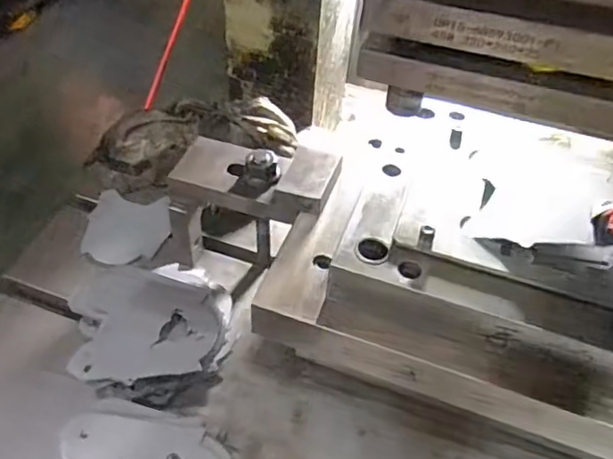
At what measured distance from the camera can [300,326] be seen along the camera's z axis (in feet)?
1.729

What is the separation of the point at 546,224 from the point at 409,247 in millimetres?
125

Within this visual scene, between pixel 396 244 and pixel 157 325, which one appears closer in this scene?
pixel 396 244

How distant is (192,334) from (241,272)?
0.594 ft

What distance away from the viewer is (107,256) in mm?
759

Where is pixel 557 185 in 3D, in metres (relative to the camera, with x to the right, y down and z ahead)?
(0.237, -0.042, 0.564)

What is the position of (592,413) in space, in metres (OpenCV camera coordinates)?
(0.223, 0.144, 0.469)

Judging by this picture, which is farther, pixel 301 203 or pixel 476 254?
pixel 301 203

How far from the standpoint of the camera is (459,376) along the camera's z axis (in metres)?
0.505

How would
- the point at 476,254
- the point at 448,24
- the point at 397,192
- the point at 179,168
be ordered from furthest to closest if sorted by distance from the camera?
1. the point at 179,168
2. the point at 397,192
3. the point at 476,254
4. the point at 448,24

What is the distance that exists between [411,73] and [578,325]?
25.6cm

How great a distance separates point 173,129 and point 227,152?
0.210 metres

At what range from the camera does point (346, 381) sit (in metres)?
0.630

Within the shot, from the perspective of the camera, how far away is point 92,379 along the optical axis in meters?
0.560

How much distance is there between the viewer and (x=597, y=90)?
33.9cm

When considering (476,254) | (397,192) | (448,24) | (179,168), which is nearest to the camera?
(448,24)

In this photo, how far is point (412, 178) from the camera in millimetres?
577

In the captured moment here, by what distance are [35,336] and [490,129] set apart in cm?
56.3

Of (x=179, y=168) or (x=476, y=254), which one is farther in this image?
(x=179, y=168)

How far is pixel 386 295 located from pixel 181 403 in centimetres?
26.0

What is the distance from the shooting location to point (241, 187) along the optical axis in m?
0.637

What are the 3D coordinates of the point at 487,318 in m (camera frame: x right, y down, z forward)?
(0.151, 0.075, 0.495)

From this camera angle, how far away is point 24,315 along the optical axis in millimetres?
656
